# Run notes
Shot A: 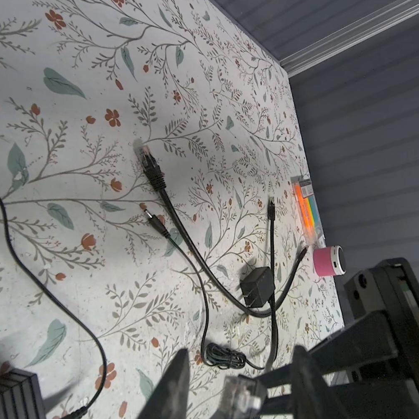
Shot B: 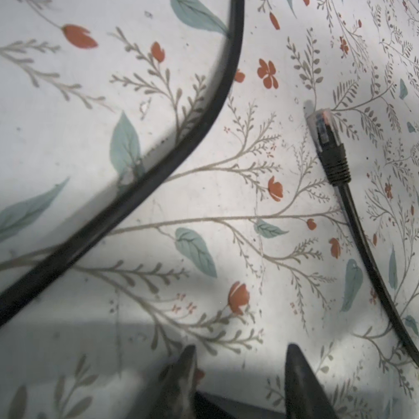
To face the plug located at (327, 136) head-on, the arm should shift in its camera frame up.
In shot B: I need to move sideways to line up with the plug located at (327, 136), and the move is five centimetres to the right.
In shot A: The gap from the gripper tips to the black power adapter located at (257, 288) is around twenty-eight centimetres.
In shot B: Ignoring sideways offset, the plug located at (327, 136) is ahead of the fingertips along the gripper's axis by ten centimetres.
